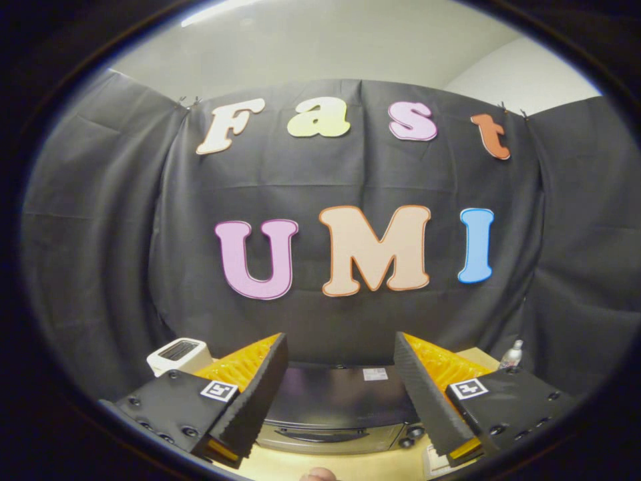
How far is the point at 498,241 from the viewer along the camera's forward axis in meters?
0.619

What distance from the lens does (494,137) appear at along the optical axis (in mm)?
638

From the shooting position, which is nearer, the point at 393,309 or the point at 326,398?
the point at 326,398

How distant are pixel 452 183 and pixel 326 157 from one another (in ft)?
1.447

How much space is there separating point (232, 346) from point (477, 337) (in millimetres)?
936

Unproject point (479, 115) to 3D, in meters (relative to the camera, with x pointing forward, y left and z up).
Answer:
(0.644, -0.706, 0.693)

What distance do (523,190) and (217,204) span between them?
1.213m

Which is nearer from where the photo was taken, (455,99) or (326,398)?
(326,398)

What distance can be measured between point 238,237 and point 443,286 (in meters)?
0.691

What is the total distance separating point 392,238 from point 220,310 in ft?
2.080

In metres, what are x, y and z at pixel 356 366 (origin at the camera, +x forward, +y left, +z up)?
(0.630, -0.113, -0.497)

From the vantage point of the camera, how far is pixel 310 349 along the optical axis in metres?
0.643

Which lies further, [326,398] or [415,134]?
[415,134]

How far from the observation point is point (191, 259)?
67.8cm

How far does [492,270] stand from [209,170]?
44.27 inches

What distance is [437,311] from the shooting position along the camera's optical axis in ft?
2.055

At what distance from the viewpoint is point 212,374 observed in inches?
3.00

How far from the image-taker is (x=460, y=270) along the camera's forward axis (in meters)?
0.625

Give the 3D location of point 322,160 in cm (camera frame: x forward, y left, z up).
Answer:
(66.0, -0.2, 29.3)

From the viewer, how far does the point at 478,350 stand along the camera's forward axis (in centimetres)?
58.2

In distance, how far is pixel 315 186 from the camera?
0.652 meters
